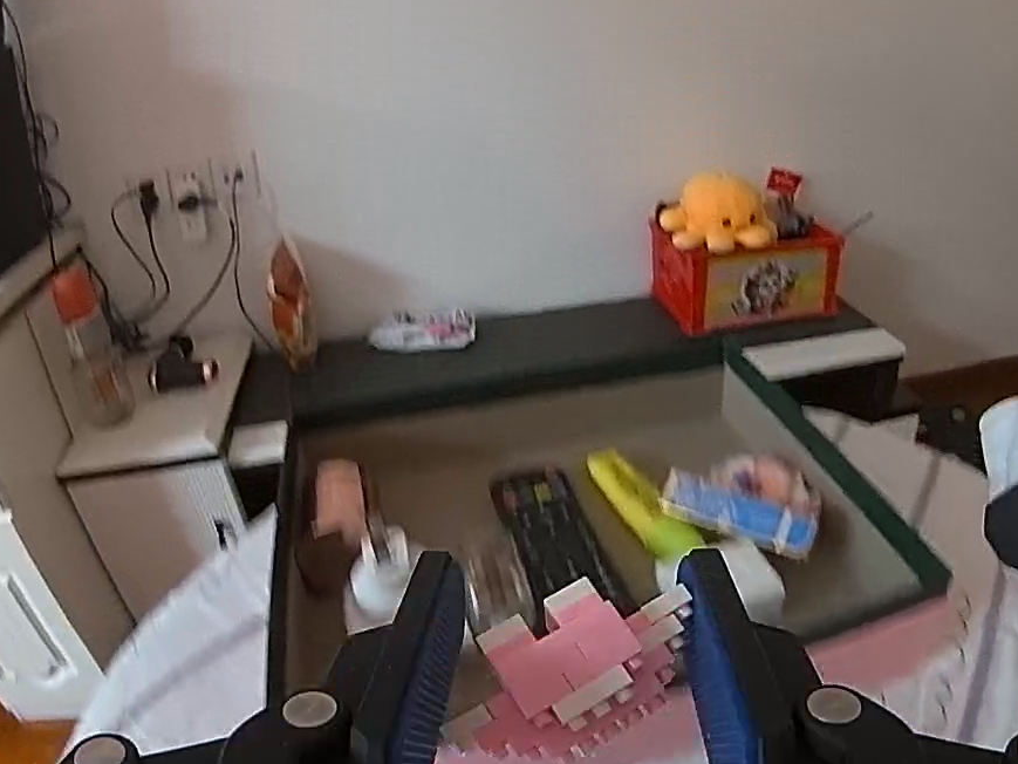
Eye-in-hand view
Prompt: How far does the toy @ (719, 213) sit from the black remote @ (537, 504)? Use mm. Roughly is fine.
Response: 948 millimeters.

Prompt: How wide should I open the fingers to get around the toy @ (719, 213)? Use mm. Roughly is fine.
Response: 193 millimeters.

Prompt: In terms of distance to the camera, which is greater: the black remote or the toy @ (719, 213)?
Response: The toy.

